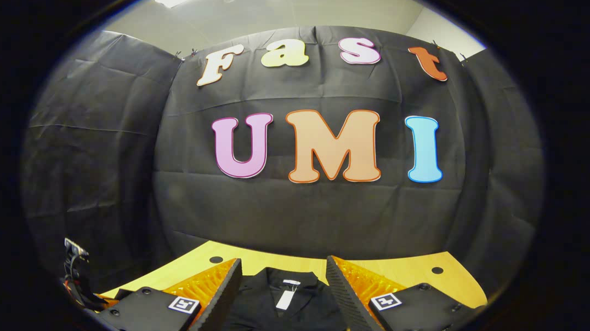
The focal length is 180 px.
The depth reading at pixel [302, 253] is 26 inches.
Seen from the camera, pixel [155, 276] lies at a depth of 13 inches.
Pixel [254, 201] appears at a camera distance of 28 inches.
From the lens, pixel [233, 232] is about 28 inches away.
